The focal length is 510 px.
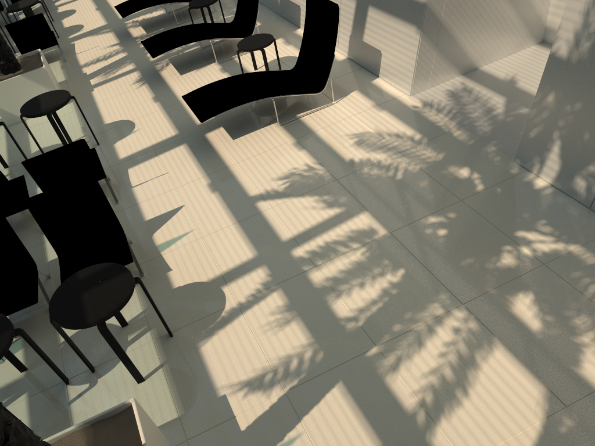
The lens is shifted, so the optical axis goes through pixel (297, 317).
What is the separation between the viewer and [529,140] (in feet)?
16.6

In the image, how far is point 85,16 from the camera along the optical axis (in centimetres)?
1178

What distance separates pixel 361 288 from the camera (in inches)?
178

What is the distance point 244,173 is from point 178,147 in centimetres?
131

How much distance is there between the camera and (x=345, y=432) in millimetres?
3625

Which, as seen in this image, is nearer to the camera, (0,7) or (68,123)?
(68,123)

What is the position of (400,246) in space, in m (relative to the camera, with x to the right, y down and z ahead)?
(0.97, -0.67, 4.79)

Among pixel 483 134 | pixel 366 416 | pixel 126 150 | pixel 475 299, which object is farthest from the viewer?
pixel 126 150

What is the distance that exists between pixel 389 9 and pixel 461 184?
2947 mm

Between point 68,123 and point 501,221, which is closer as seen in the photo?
point 501,221

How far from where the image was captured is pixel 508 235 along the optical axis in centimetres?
463

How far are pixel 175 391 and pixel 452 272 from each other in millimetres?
2582

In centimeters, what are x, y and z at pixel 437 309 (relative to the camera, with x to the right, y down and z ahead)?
(116, -7, 421)

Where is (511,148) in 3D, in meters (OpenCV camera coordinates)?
(2.31, -1.82, 5.48)

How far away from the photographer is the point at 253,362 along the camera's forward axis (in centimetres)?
419

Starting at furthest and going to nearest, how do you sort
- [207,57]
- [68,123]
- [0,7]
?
[0,7] → [207,57] → [68,123]

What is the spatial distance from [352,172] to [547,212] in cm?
208

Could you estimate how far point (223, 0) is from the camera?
10.7 meters

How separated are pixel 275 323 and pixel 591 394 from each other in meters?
2.46

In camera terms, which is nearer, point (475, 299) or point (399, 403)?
point (399, 403)

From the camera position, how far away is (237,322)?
4530 millimetres

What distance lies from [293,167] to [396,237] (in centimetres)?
182

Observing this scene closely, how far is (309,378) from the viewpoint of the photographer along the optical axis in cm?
399
